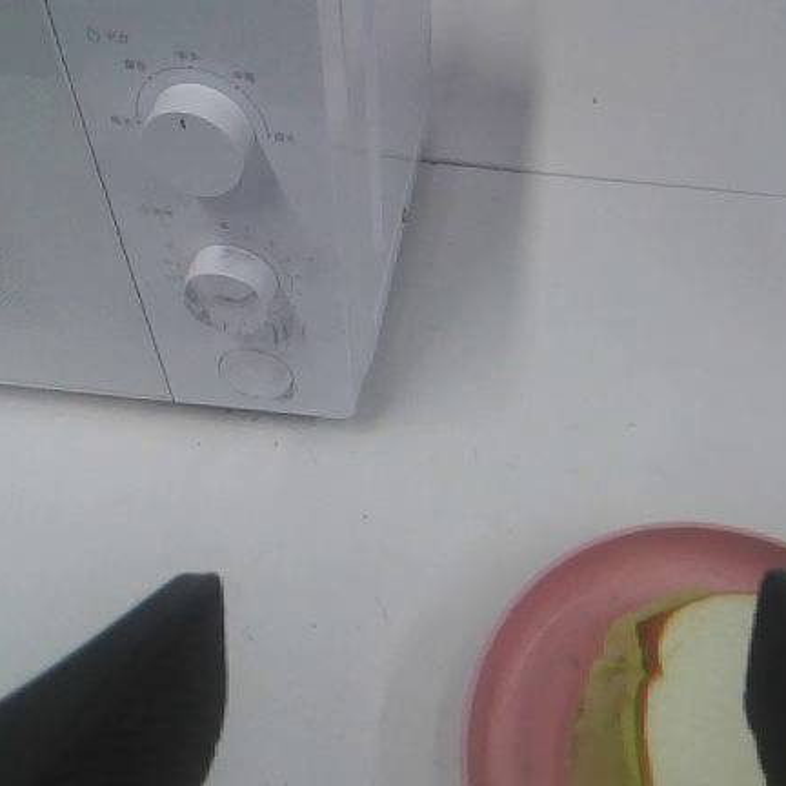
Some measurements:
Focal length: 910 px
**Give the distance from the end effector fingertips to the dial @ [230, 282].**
about 29 centimeters

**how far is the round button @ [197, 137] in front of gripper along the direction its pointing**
about 23 centimeters

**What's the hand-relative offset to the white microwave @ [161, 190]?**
left: 12 centimeters, up: 2 centimeters and forward: 27 centimeters

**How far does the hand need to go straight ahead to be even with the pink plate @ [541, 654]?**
about 24 centimeters

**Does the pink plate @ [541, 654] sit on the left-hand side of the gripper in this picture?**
no

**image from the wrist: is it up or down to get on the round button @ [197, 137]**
up

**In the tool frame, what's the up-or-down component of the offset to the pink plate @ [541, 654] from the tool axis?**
down: 18 centimeters

